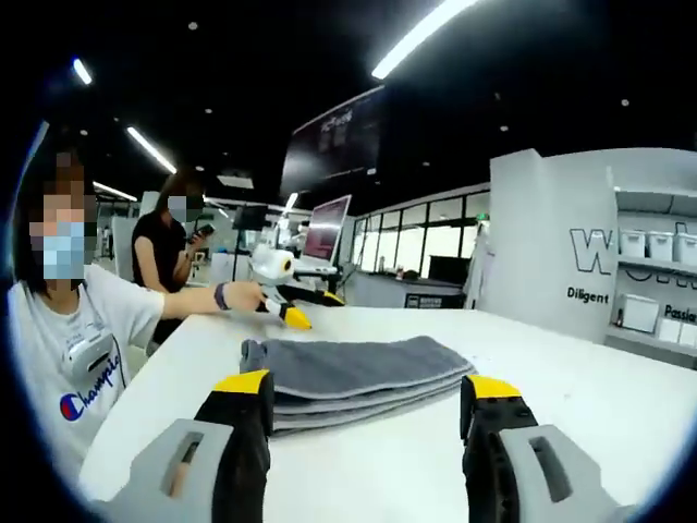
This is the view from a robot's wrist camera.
**What is the depth value of the towel @ <359, 371>?**
293 mm.

**Report the depth value at the spot at pixel <528, 286>.**
2113 mm.

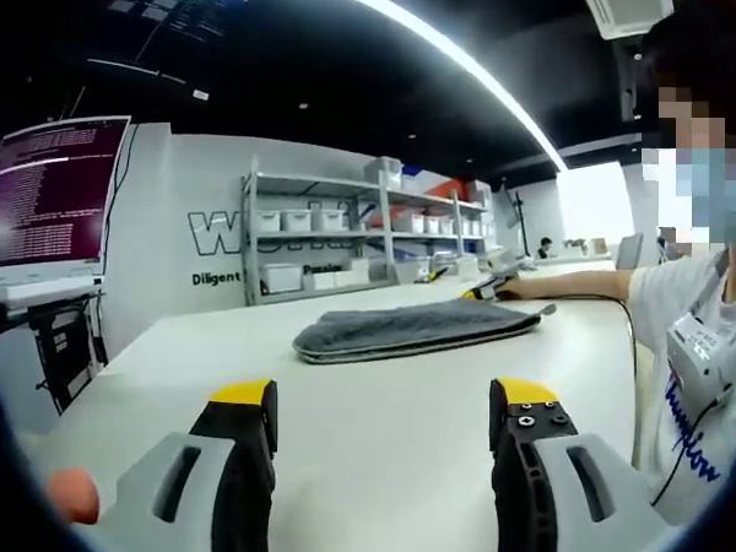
**What is the depth value of the folded grey towel @ <414, 328>?**
395 mm.

**Report the depth value at the white table @ <377, 466>.**
126 mm.

